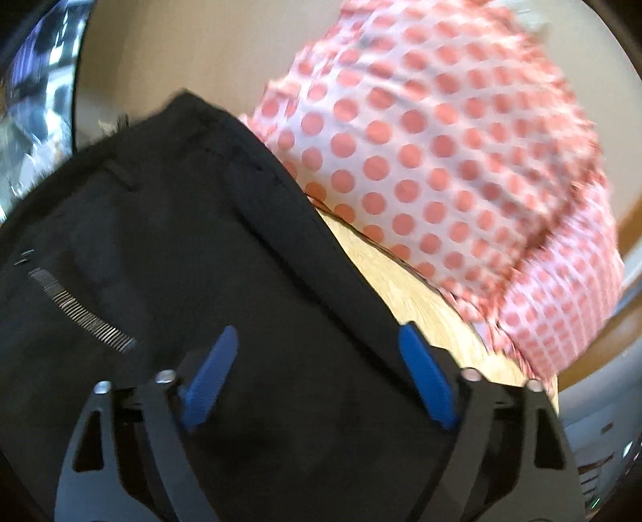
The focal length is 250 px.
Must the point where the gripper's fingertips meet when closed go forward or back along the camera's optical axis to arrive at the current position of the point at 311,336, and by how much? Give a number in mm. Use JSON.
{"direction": "forward", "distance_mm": 45}

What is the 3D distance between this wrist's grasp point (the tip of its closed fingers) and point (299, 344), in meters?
0.047

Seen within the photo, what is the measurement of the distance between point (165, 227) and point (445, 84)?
324 mm

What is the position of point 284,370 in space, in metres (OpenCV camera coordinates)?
(-0.024, 0.071, 0.152)

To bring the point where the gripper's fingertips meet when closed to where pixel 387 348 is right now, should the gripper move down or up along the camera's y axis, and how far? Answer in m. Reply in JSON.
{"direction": "down", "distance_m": 0.028}

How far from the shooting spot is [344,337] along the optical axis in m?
0.184

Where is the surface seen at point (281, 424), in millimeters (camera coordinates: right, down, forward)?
(-25, 100, 127)

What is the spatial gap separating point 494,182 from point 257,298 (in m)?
0.304

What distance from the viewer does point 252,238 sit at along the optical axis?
205 mm

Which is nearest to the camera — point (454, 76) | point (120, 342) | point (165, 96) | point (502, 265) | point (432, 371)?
point (432, 371)

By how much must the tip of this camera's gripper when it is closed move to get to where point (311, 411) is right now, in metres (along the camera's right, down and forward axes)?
(-0.006, 0.063, 0.010)

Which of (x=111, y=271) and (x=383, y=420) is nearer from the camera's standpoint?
(x=111, y=271)

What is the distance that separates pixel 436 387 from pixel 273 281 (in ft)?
0.471

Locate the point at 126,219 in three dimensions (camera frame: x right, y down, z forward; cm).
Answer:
(-15.4, -3.4, 14.8)

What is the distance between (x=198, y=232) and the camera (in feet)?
0.601

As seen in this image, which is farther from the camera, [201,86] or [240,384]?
[201,86]

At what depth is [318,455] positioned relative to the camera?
121 mm

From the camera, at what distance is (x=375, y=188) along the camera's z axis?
0.271m

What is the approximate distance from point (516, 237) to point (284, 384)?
0.365 m

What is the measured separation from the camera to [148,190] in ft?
0.569

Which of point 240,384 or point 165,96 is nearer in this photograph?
point 240,384

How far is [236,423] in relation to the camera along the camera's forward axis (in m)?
0.117

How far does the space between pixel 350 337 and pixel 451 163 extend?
22.5 centimetres

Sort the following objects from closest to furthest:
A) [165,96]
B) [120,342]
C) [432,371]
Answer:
[432,371], [120,342], [165,96]

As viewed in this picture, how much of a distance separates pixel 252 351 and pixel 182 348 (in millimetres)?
47

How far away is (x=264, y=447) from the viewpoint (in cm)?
11.4

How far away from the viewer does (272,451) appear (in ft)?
0.373
